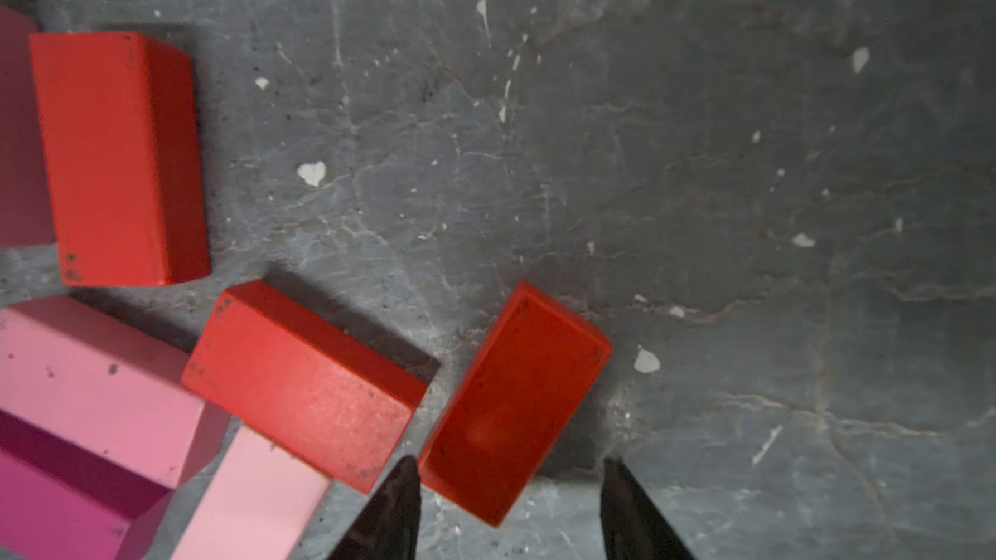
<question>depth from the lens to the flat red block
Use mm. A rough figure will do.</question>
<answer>102 millimetres.</answer>
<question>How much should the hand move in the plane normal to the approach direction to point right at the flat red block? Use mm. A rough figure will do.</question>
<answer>0 millimetres to the left / 11 millimetres up.</answer>
